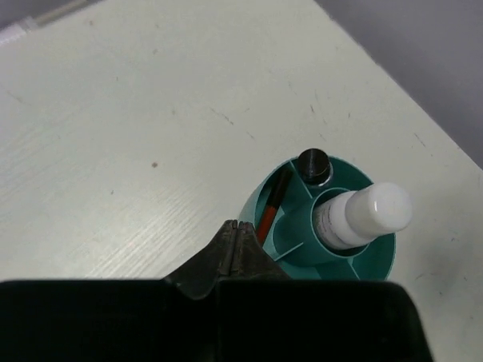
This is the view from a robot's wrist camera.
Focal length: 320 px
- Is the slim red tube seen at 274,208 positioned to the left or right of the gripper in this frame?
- The answer is right.
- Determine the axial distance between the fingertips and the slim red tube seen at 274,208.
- 0.095 metres or so.
